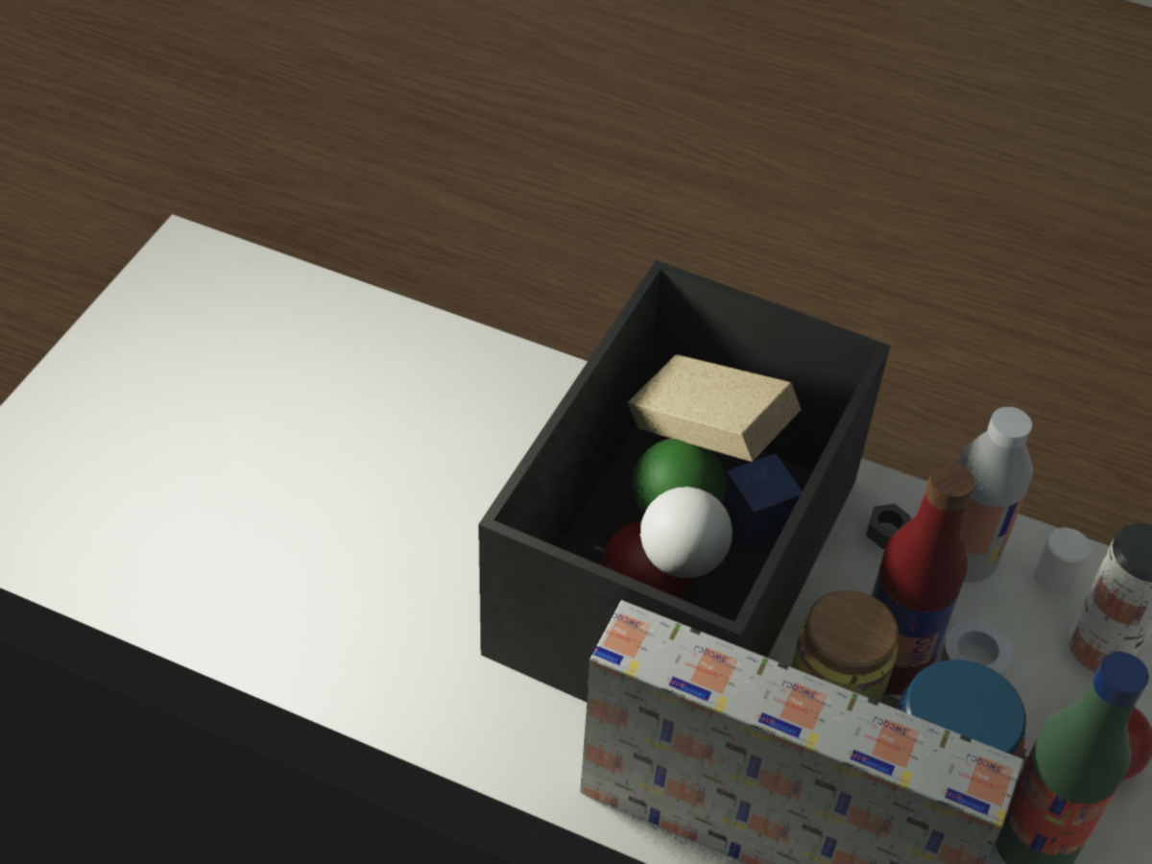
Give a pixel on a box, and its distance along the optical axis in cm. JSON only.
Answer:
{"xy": [779, 756], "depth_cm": 109.6}

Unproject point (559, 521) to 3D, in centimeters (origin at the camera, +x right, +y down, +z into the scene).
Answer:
(-1.3, 7.2, 136.2)

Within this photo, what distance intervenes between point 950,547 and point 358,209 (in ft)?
6.569

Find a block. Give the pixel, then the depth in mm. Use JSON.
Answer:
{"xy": [760, 498], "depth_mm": 1370}

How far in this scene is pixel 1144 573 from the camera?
48.44 inches

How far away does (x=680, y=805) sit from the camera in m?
1.199

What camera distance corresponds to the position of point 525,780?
1.255 meters

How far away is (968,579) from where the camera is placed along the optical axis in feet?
4.529

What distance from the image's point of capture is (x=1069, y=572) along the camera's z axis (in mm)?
1353

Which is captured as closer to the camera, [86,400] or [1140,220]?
[86,400]

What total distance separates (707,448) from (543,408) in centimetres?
22.8

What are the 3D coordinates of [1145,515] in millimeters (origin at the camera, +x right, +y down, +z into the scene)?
(884, 129, 2640)

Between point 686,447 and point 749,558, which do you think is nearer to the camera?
point 686,447

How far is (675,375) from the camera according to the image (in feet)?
4.340

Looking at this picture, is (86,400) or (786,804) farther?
(86,400)

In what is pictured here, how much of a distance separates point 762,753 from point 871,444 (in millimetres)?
1661

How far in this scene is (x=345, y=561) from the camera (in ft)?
4.515

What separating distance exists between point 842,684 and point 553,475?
270 mm

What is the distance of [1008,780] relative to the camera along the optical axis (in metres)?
1.064
